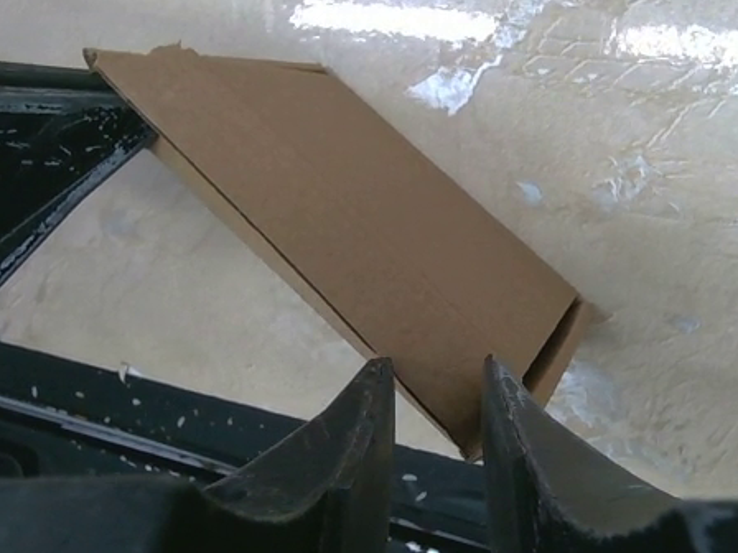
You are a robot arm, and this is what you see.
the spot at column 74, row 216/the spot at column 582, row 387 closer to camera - the spot at column 582, row 387
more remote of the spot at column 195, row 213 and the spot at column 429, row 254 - the spot at column 195, row 213
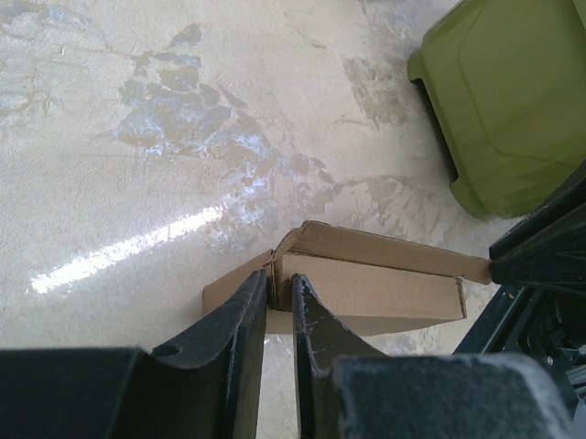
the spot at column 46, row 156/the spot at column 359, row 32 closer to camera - the spot at column 46, row 156
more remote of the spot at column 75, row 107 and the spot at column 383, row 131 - the spot at column 383, row 131
